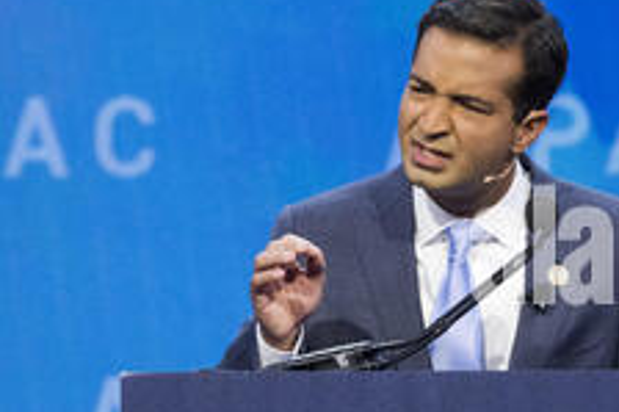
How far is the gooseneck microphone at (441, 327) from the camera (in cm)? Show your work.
Edge pixels: (263, 368), (532, 250)
Real size across the line of sight ≈ 33.9 cm
Apparent size = √((532 − 263)² + (368 − 250)²) = 294 px
Focal length ≈ 3740 px
Depth = focal length × real size / apparent size = 3740 × 33.9 / 294 = 431.2 cm
